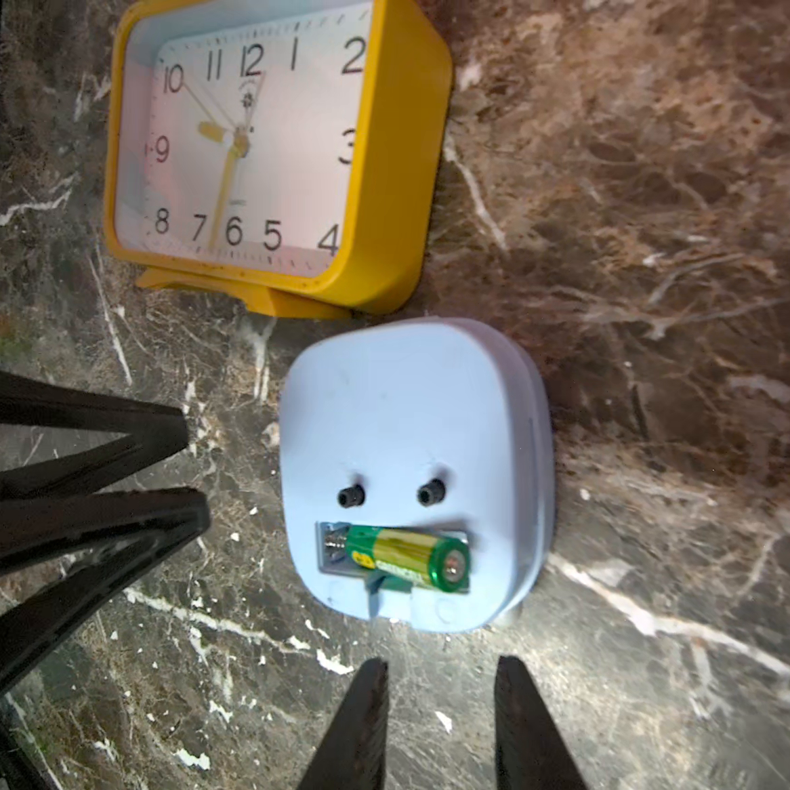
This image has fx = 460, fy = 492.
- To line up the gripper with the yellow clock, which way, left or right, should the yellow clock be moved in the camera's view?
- Right.
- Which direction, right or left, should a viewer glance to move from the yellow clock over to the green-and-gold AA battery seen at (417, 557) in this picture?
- Right.
